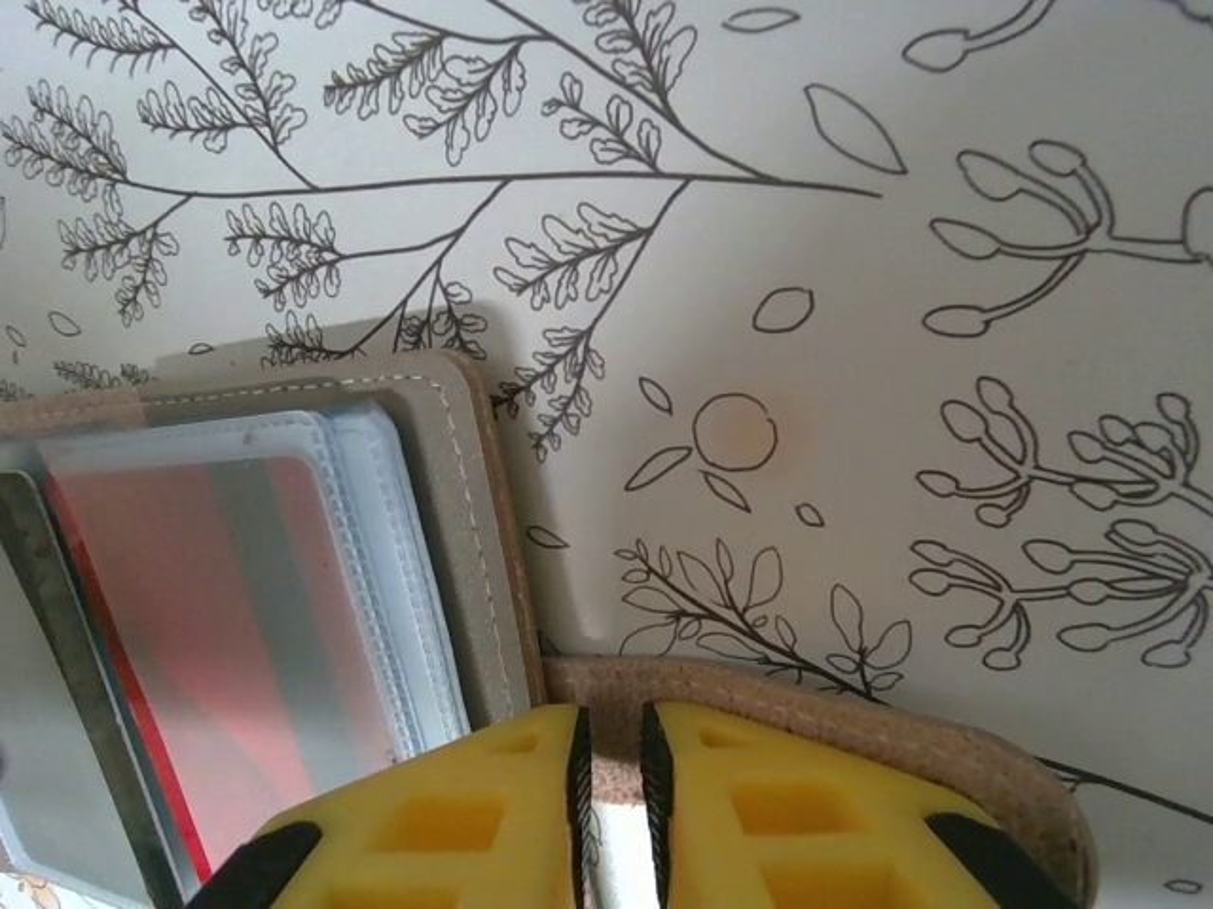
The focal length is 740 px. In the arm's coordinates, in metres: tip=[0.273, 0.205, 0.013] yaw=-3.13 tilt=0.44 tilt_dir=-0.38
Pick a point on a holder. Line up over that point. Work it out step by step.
Holder: at (446, 510)
Where the gripper would land: (622, 734)
Offset right in the image ≈ -0.020 m
Offset up in the image ≈ 0.030 m
Image right, in the arm's axes = (cos(yaw), sin(yaw)) = (cos(-3.13), sin(-3.13)) = (-1.000, -0.012)
Image up, in the arm's axes = (-sin(yaw), cos(yaw)) = (0.012, -1.000)
Move = offset right × image right + offset up × image up = -0.020 × (-1.000, -0.012) + 0.030 × (0.012, -1.000) = (0.020, -0.030) m
Target = tip + move = (0.273, 0.205) + (0.020, -0.030) = (0.293, 0.175) m
Distance to move = √(0.020² + (-0.030)²) = 0.036 m
Lined up before the move (within 0.02 m)? 0.036 ≥ 0.02, so no
